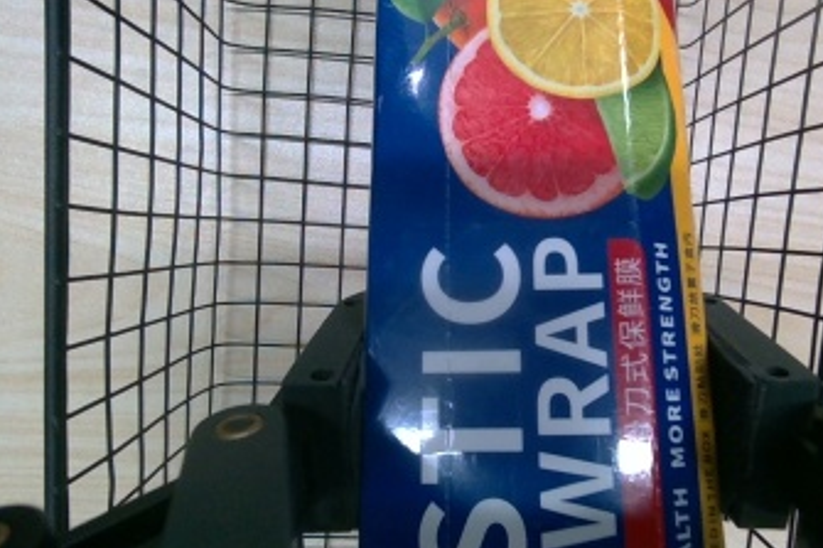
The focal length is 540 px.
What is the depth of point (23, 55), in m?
0.16
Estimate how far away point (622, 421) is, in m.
0.07
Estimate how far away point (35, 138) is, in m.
0.16
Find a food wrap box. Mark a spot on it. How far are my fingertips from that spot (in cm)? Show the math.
Where the fingertips would meet: pixel (520, 328), depth ~ 11.4 cm
Food wrap box: pixel (541, 470), depth ~ 6.9 cm
Ahead = object depth - fingertip depth = 6.9 - 11.4 = -4.5 cm
Right of the fingertips ~ -0.1 cm
Down from the fingertips ~ 1.5 cm
Distance = sqrt(ahead**2 + right**2 + down**2) = sqrt((-4.5)**2 + (-0.1)**2 + 1.5**2) = 4.7 cm
